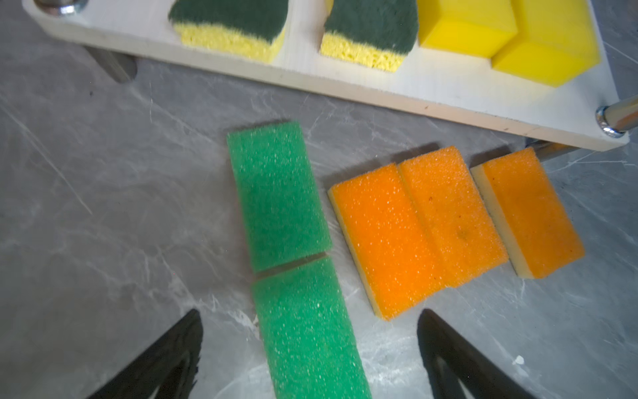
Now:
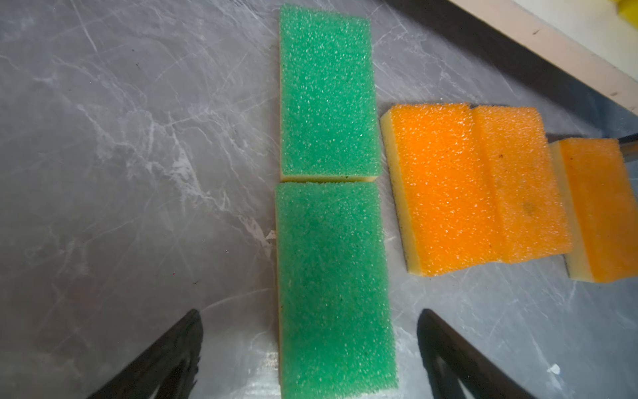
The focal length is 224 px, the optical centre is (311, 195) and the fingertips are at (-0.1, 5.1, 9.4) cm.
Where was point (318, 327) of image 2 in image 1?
[304, 390]
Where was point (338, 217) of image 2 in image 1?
[304, 295]
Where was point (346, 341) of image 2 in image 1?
[329, 395]
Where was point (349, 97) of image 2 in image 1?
[294, 193]
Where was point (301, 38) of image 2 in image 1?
[247, 157]
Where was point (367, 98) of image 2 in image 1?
[309, 188]
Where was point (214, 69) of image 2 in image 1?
[185, 196]
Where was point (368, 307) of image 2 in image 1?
[342, 362]
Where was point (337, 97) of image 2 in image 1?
[285, 196]
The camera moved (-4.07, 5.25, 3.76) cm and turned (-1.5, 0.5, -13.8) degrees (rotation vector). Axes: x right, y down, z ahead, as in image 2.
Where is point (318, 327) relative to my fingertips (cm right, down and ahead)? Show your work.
Match in image 1: (304, 390)
Lens distortion: small
Corrected for the turn = (304, 390) rotated by (1.5, -0.5, 13.8) degrees = (258, 373)
Parallax in x = 258 - 318 = -60 px
Pixels from centre = 258 - 311 = -53 px
Depth = (focal length × move right - pixels from centre × move ahead) / parallax = (224 × (-4.07) - (-53) × 3.76) / (-60) = (-911.68 - (-199.28)) / (-60) = -712.4 / (-60) = 11.9 cm
Right of the camera ≈ 0.4 cm
Down from the camera ≈ 6.6 cm
Offset = (right, down, depth) - fingertips = (0.4, 6.6, 11.9) - (-0.1, 5.1, 9.4) = (0.5, 1.5, 2.5) cm
Would the fingertips close on that exact spot? no
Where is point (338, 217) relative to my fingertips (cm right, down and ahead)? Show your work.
Match in image 1: (304, 295)
Lens distortion: small, but non-square pixels can throw off triangulation
Depth by eye ≈ 14.0 cm
Right of the camera = (x - centre x) × depth / focal length = (338 - 311) × 14.0 / 224 = 1.7 cm
Down from the camera = (y - centre y) × depth / focal length = (217 - 195) × 14.0 / 224 = 1.4 cm
Offset = (right, down, depth) - fingertips = (1.7, 1.4, 14.0) - (-0.1, 5.1, 9.4) = (1.8, -3.7, 4.6) cm
Would the fingertips close on that exact spot? no
